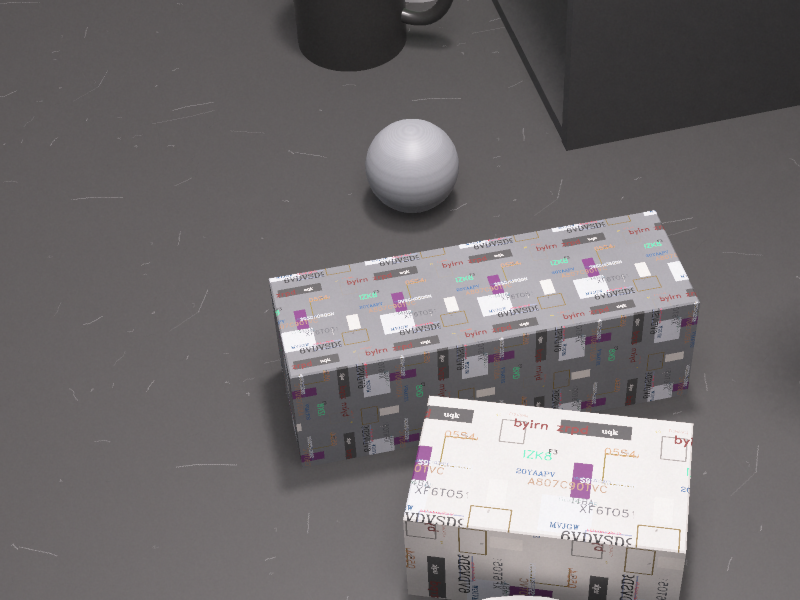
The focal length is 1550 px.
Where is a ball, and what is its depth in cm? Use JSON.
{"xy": [412, 165], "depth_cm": 91.2}
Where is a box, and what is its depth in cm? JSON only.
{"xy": [546, 504], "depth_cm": 71.8}
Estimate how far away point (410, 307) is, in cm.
79.6
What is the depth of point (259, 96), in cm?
103.9
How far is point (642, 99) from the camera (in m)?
0.972
